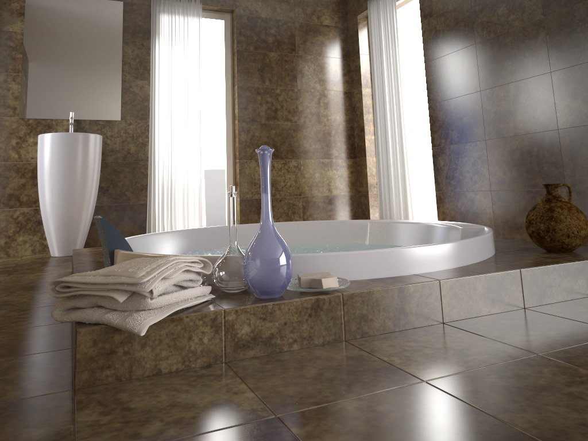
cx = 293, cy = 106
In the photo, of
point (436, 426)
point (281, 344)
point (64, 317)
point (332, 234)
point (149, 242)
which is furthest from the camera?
point (332, 234)

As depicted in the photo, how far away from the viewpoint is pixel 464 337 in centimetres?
132

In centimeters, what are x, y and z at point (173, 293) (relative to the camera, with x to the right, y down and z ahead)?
(-29, 45, 119)

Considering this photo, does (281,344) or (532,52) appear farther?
(532,52)

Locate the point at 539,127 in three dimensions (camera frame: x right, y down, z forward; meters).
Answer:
(1.55, 0.14, 3.13)

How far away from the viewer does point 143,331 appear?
3.54 ft

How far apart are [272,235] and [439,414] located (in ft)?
1.98

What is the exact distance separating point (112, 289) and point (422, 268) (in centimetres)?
98

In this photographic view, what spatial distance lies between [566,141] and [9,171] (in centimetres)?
396

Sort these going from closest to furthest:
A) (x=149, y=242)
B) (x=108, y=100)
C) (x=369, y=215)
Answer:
1. (x=149, y=242)
2. (x=108, y=100)
3. (x=369, y=215)

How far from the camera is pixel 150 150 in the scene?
4.28m

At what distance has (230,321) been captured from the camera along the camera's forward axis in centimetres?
122

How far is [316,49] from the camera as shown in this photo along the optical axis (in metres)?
5.18

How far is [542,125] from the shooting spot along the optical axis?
311cm

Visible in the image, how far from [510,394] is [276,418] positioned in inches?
17.8

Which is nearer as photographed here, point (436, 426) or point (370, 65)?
point (436, 426)

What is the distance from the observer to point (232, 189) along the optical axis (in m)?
1.50

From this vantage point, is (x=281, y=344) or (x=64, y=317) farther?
(x=281, y=344)

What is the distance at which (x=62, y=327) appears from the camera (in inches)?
63.1

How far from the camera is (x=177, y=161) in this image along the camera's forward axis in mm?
4377

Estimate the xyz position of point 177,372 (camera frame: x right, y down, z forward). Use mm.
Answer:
(-270, 615, 1148)

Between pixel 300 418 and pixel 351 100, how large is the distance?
444 cm

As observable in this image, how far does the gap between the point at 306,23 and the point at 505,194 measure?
2.67m
